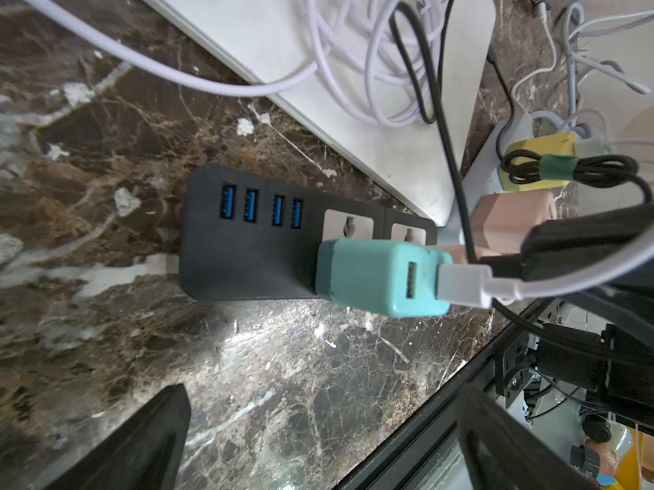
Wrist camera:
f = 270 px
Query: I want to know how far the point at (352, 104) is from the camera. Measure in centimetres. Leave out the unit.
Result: 16.2
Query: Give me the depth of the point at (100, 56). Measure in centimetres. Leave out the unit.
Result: 10.2
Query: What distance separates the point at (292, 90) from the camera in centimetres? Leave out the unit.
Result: 14.0
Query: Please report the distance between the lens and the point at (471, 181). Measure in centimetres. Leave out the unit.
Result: 25.4
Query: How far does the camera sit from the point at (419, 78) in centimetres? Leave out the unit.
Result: 19.6
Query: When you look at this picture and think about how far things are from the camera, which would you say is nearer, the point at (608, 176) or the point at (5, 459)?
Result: point at (5, 459)
